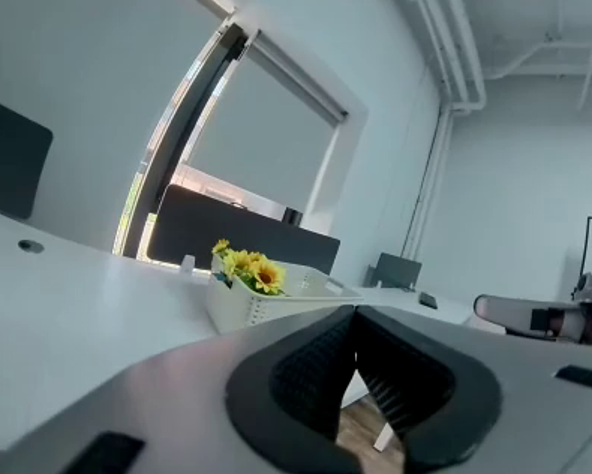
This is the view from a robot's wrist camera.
Q: What's the range from the camera to the spot at pixel (543,114) (metres)? Just the number.
A: 1.17
Q: how far is it the sunflowers at (251,269) to the spot at pixel (316,174)
[metres] Just the number.
A: 0.91
Q: If I'm looking through this camera, how far away is the sunflowers at (251,269) (metres)? Just the number.
A: 0.50
Q: Of the two, the spot at pixel (159,123) and the spot at pixel (224,150), which one is farther back?
A: spot at pixel (224,150)
